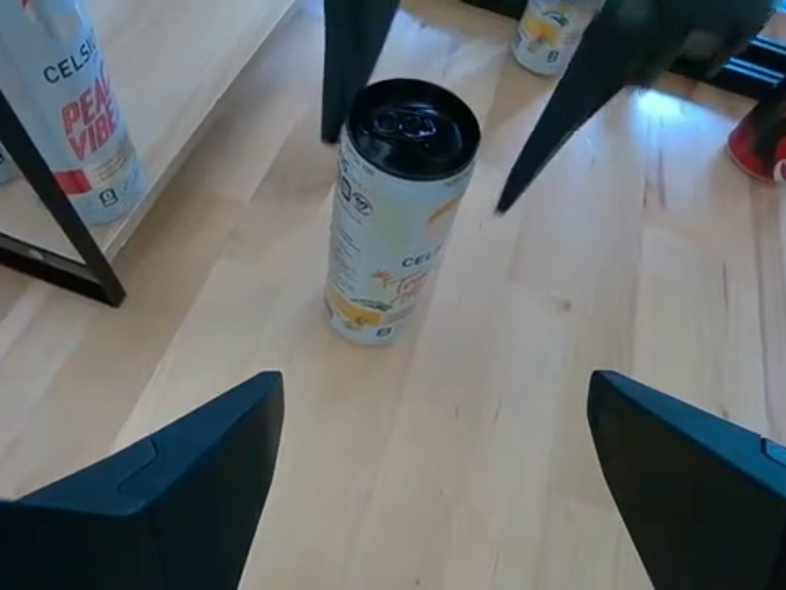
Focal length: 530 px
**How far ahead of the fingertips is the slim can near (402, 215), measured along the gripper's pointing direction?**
11.9 centimeters more.

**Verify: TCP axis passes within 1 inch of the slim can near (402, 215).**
yes

